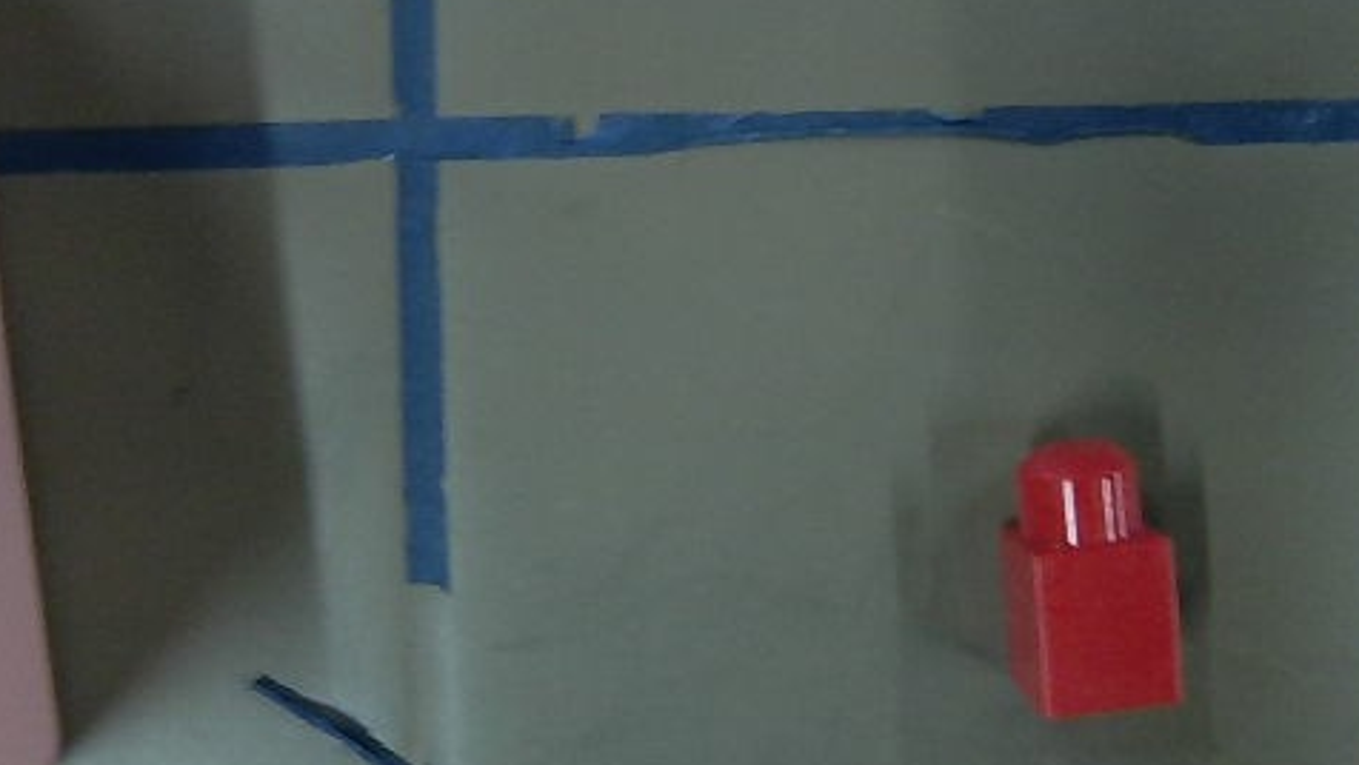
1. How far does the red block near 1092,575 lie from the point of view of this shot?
28.8 centimeters
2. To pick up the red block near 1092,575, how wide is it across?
3.7 centimeters
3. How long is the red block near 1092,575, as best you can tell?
5.9 centimeters
